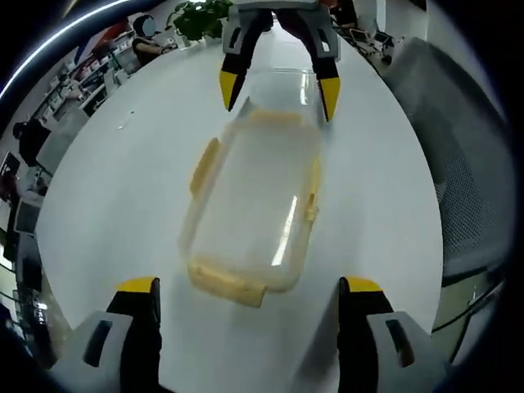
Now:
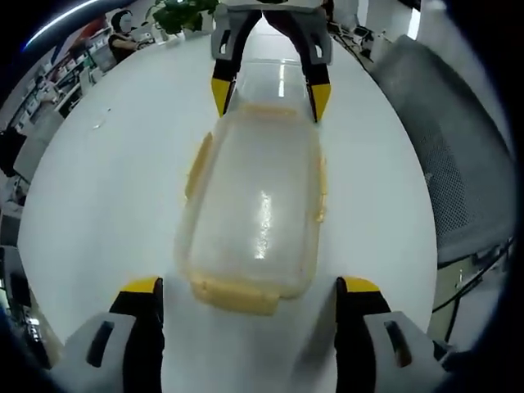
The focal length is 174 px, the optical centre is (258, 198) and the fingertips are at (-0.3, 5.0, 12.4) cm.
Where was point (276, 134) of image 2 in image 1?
[281, 138]
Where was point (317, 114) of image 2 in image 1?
[328, 113]
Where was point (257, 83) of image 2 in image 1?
[271, 90]
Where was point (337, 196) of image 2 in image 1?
[342, 199]
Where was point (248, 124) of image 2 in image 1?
[256, 129]
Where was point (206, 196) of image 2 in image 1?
[211, 196]
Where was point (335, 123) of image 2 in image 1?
[345, 126]
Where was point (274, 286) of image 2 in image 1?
[262, 277]
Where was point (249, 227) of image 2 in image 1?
[246, 224]
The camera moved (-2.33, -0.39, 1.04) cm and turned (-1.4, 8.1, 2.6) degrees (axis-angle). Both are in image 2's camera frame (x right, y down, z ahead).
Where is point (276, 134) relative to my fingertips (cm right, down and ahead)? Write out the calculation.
Match in image 1: (281, 138)
Lens distortion: small
Corrected for the turn = (281, 138) rotated by (1.4, -8.1, -2.6) degrees = (254, 133)
Parallax in x = 254 - 276 = -22 px
Pixels from centre = 254 - 258 = -4 px
Depth = (focal length · move right - pixels from centre · move ahead) / parallax = (174 · (-2.33) - (-4) · 1.04) / (-22) = (-405.42 - (-4.16)) / (-22) = -401.26 / (-22) = 18.2 cm
Right of the camera ≈ 2.0 cm
Down from the camera ≈ -7.0 cm
Offset = (right, down, depth) - fingertips = (2.0, -7.0, 18.2) - (-0.3, 5.0, 12.4) = (2.3, -12.0, 5.8) cm
Is that point where the fingertips would close? no
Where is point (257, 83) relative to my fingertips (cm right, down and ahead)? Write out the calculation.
Match in image 1: (271, 90)
Lens distortion: too large to triangulate
Estimated depth ≈ 22.2 cm
Right of the camera ≈ -0.1 cm
Down from the camera ≈ -17.5 cm
Offset = (right, down, depth) - fingertips = (-0.1, -17.5, 22.2) - (-0.3, 5.0, 12.4) = (0.2, -22.5, 9.8) cm
Is that point where the fingertips would close? no
